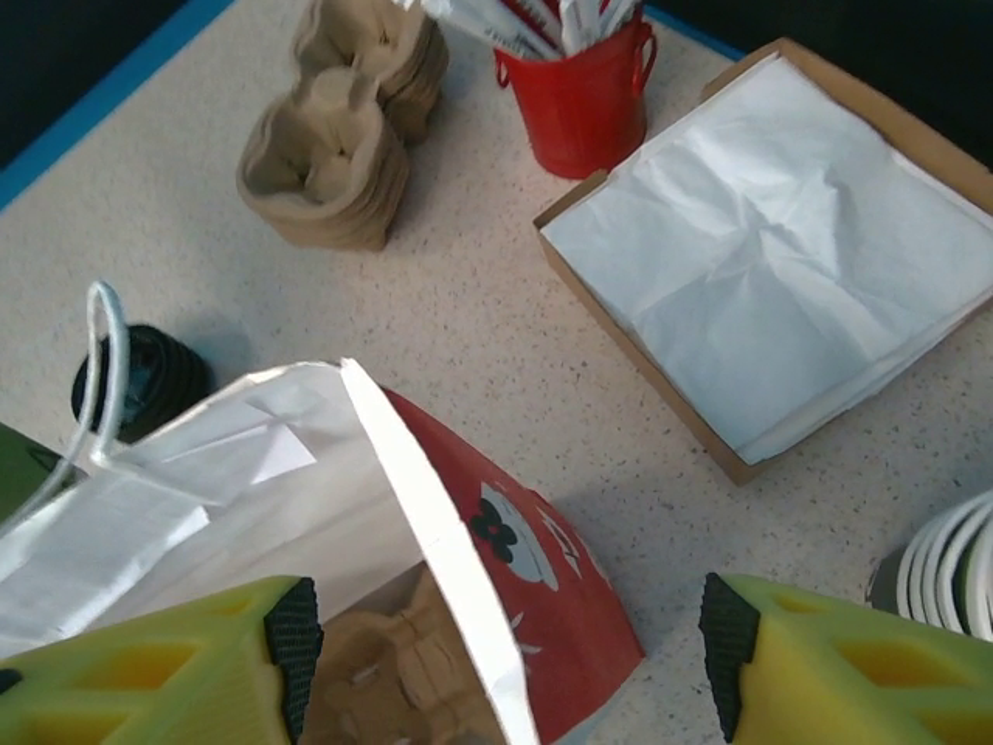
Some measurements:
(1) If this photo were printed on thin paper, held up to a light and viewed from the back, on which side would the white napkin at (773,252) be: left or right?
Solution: left
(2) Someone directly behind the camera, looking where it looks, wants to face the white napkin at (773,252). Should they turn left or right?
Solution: right
